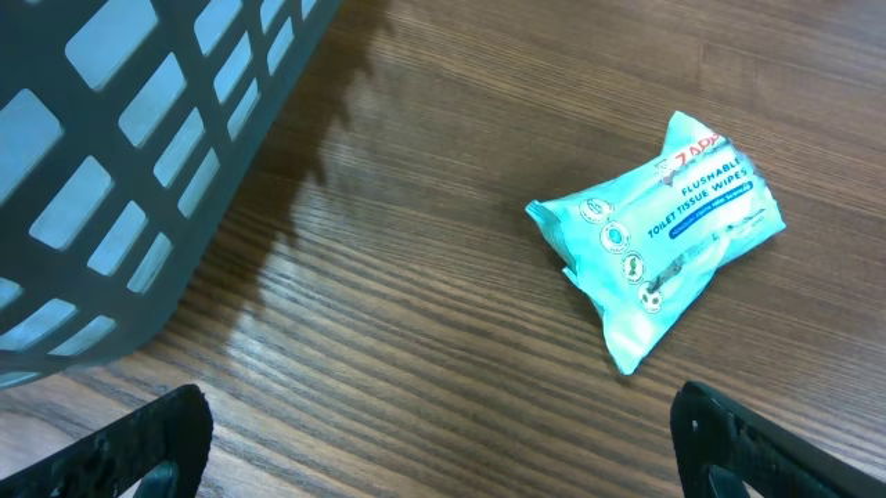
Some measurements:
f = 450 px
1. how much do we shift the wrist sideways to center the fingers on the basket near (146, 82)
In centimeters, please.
7.7 left
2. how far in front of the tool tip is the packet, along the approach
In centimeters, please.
11.1
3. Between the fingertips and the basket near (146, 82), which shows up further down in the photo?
the fingertips
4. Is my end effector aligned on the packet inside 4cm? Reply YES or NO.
NO
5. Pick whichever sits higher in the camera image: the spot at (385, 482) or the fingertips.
the fingertips
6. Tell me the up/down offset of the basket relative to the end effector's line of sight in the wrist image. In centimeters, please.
6.0 up
